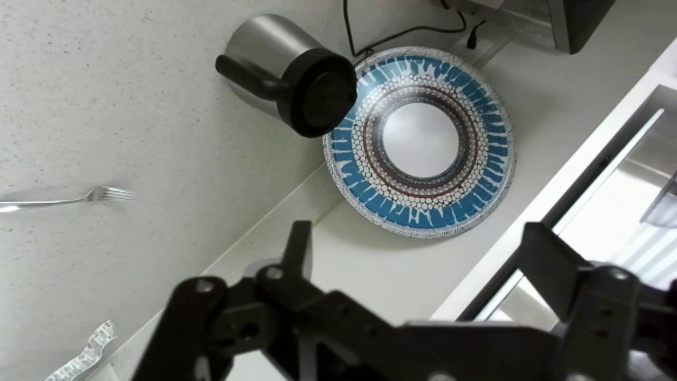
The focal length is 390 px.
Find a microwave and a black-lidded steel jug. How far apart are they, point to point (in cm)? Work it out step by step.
Microwave: at (582, 21), depth ≈ 69.4 cm
Black-lidded steel jug: at (291, 69), depth ≈ 54.1 cm
Difference across the image ≈ 51.8 cm
Depth difference = 69.4 - 54.1 = 15.3 cm
Total distance = sqrt(difference across the image^2 + depth difference^2) = sqrt(51.8^2 + 15.3^2) = 54.0 cm
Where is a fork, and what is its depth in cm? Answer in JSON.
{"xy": [69, 201], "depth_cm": 57.3}
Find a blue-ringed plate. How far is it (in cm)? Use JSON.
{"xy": [421, 140], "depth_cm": 84.7}
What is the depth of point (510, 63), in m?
1.024
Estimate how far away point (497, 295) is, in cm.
35.9
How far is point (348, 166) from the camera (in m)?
0.805
